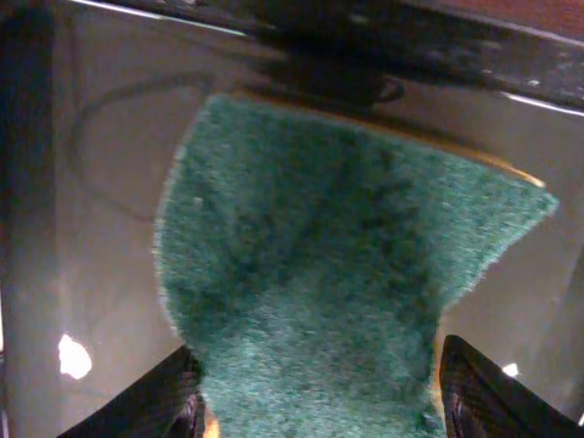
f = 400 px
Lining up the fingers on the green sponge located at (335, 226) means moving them 0.1 inches to the right and 1.4 inches up.
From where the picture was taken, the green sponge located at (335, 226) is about 3.1 inches away.
